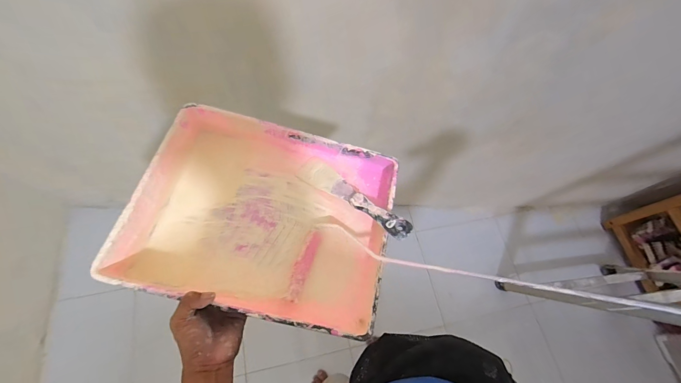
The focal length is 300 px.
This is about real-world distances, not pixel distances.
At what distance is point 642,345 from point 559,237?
525 millimetres

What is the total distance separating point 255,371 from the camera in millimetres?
1177

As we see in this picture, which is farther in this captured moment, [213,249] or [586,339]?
[586,339]

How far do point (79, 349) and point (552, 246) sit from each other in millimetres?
2131

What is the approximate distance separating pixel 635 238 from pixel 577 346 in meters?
0.571

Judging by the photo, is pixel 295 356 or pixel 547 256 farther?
pixel 547 256

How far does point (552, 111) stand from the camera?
44.61 inches

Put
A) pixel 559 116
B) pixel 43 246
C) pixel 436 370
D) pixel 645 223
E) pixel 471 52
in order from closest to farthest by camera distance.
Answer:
pixel 436 370 → pixel 471 52 → pixel 559 116 → pixel 43 246 → pixel 645 223

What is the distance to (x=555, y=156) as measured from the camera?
49.49 inches

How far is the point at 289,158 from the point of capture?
1.666 ft

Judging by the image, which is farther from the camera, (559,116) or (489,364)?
(559,116)

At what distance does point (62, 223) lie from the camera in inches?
52.08

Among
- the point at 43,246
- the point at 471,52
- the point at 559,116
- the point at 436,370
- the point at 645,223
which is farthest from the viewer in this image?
the point at 645,223

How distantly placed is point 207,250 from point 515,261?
4.756ft

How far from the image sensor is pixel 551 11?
54.0 centimetres

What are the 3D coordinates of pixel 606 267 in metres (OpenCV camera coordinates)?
(1.276, 0.367, 1.452)

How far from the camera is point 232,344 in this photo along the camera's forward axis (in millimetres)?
370

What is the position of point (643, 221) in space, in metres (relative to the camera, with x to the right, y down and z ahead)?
(1.389, 0.137, 1.392)

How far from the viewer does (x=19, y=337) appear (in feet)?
3.650

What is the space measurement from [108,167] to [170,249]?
93.1cm

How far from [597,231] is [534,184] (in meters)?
0.460

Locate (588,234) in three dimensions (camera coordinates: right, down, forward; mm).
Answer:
(1234, 212, 1507)

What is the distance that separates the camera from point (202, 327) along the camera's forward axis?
0.360 meters
